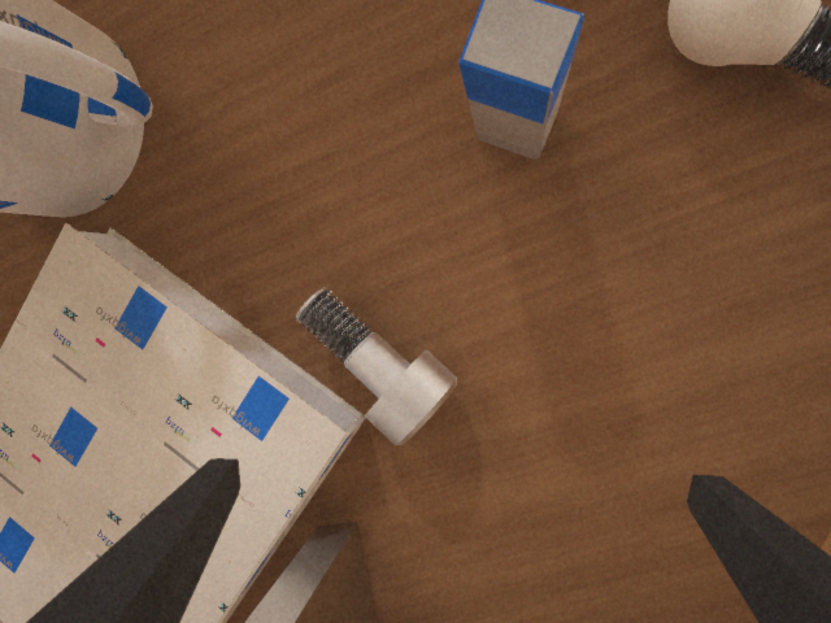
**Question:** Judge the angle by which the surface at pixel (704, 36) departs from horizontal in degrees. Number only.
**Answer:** 65

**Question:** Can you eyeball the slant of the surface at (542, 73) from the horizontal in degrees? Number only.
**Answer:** 0

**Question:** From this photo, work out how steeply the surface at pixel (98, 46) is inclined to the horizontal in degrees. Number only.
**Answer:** 88

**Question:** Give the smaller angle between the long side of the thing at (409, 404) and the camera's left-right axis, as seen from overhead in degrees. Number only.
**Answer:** 42

